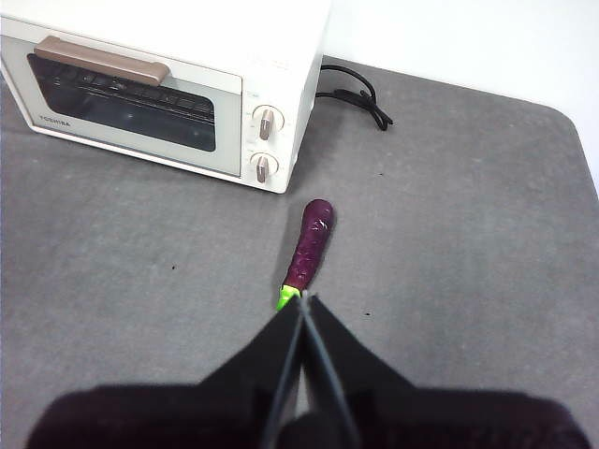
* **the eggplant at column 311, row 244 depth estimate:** 21.0 in
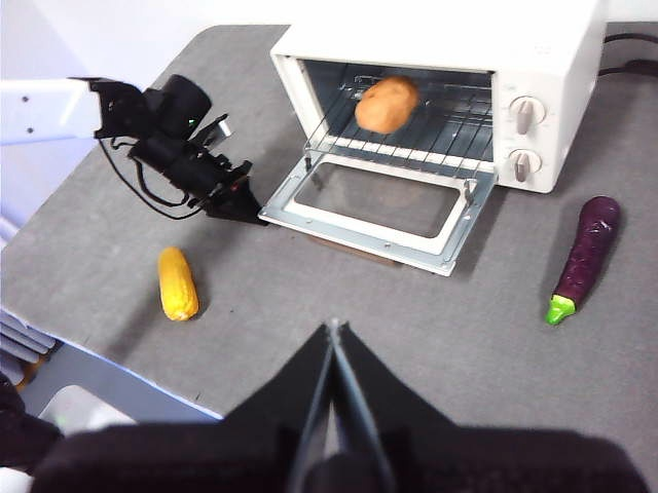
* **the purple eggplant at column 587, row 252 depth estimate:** 20.0 in
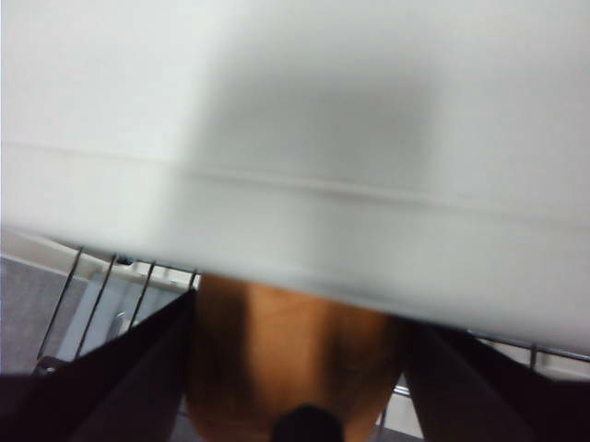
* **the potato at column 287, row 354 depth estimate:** 3.3 in
